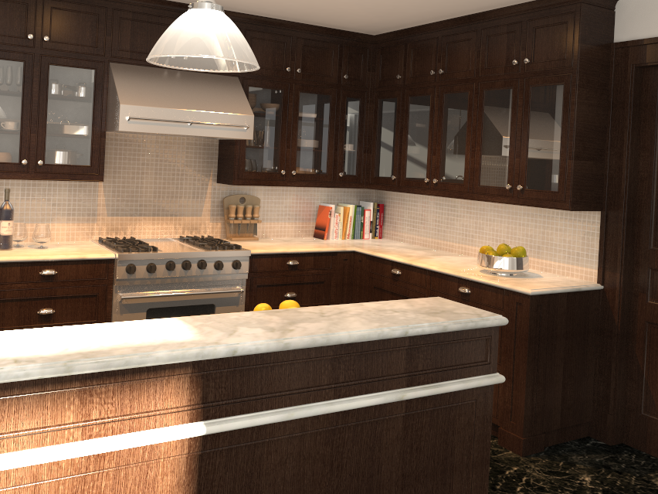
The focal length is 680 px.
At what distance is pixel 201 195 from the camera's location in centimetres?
513

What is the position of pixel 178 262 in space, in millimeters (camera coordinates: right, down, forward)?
(-976, 98, 4420)

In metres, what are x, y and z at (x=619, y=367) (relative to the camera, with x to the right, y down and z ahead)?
(1.68, 0.68, 4.10)

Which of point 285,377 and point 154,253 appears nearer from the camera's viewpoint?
point 285,377

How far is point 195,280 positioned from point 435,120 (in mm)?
2017

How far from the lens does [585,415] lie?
4.20 metres

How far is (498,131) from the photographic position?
172 inches

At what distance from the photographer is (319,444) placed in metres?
1.92

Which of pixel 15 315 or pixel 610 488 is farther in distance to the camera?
pixel 15 315

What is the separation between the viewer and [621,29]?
12.9ft

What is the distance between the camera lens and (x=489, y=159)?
4.45 metres

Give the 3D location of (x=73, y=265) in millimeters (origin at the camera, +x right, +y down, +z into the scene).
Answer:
(-1542, 112, 4117)

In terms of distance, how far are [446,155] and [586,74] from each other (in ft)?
3.83

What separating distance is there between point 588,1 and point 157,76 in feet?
8.95

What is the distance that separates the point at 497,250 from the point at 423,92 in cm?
138

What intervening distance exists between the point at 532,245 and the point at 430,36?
1.65 metres

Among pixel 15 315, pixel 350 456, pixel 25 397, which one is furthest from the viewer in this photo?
pixel 15 315

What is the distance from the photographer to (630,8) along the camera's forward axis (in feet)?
12.7

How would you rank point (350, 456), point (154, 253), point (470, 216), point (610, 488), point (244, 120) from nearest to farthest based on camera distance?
point (350, 456) → point (610, 488) → point (154, 253) → point (244, 120) → point (470, 216)

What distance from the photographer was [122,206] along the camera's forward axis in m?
4.82

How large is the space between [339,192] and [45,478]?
4.44 m

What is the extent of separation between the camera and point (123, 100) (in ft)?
13.6

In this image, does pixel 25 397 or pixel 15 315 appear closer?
pixel 25 397
